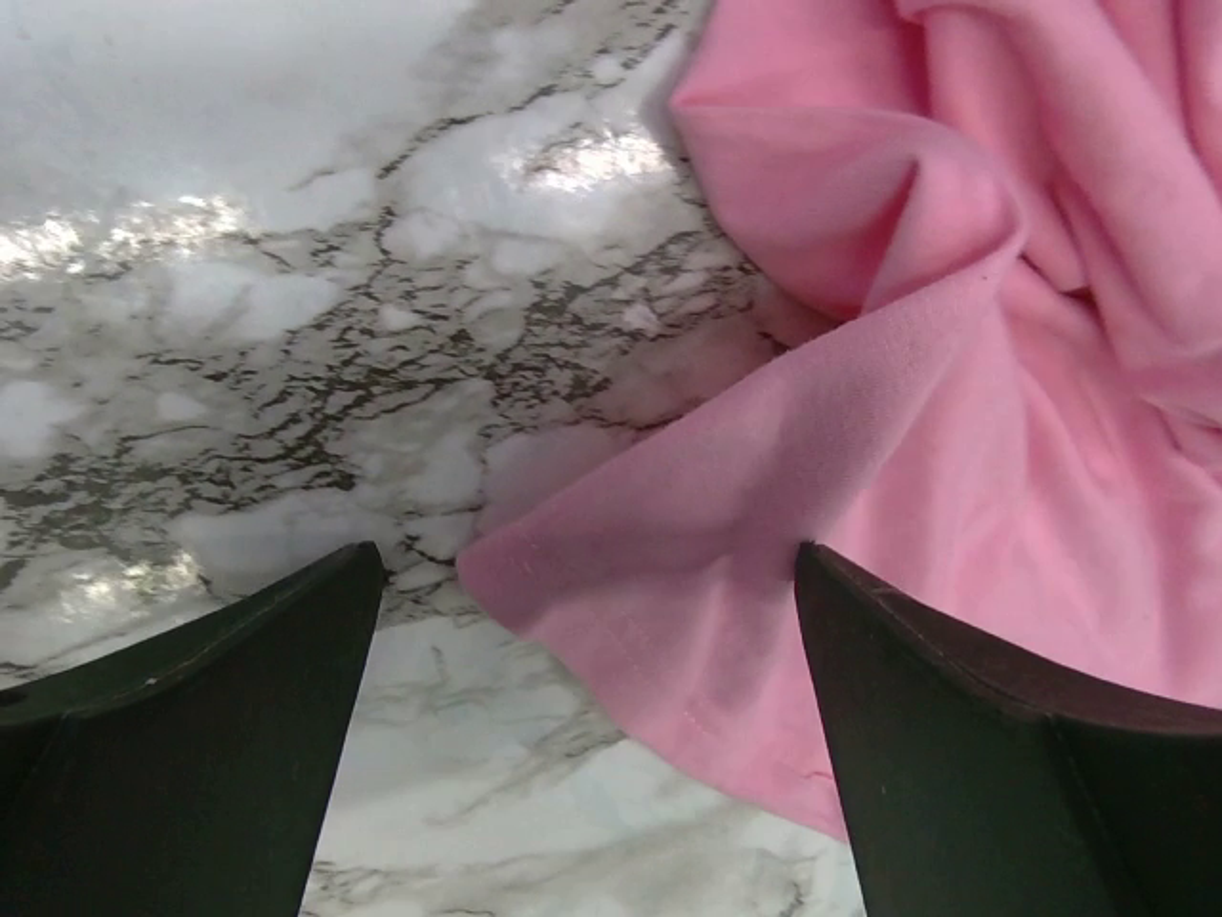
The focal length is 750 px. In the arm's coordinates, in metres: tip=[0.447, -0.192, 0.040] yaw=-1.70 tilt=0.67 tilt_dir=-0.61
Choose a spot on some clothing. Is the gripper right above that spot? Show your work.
Clothing: at (978, 180)
Going straight down, the gripper lands at: (576, 552)
Error right in the picture ≈ 0.061 m
Error up in the picture ≈ 0.071 m
Picture right, in the arm's axes = (cos(yaw), sin(yaw)) = (cos(-1.70), sin(-1.70)) = (-0.129, -0.992)
Picture up, in the arm's axes = (-sin(yaw), cos(yaw)) = (0.992, -0.129)
Move = error right × picture right + error up × picture up = 0.061 × (-0.129, -0.992) + 0.071 × (0.992, -0.129) = (0.063, -0.070) m
New position = tip + move = (0.447, -0.192) + (0.063, -0.070) = (0.510, -0.262) m
Length of the move = √(0.063² + (-0.070)²) = 0.094 m
Lined up (within 0.02 m)? 0.094 ≥ 0.02, so no
